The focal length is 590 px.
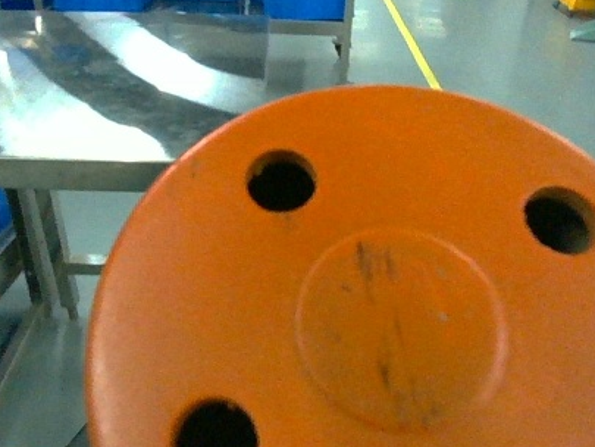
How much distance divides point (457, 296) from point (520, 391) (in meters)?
0.013

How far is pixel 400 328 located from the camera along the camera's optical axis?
0.073 m

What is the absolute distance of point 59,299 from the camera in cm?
157.7

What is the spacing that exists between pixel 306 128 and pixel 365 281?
0.024 metres

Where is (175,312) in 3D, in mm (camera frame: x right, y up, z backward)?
(-15, -11, -73)

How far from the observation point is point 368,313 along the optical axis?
0.240 ft

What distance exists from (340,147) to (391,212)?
12 millimetres

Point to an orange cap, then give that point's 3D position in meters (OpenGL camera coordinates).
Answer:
(407,330), at (0.013, -0.013, -0.073)

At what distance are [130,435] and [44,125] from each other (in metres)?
0.675

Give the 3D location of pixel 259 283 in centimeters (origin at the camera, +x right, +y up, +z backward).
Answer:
(-0.5, -0.8, -7.5)

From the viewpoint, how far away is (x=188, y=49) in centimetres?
93.7

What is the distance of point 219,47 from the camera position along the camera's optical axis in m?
0.949

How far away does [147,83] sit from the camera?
2.612ft

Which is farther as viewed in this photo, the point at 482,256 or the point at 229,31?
the point at 229,31

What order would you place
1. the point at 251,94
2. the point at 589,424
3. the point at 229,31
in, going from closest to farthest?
the point at 589,424
the point at 251,94
the point at 229,31

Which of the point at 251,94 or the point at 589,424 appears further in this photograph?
the point at 251,94

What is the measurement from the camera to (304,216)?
3.11 inches

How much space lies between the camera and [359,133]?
0.276ft
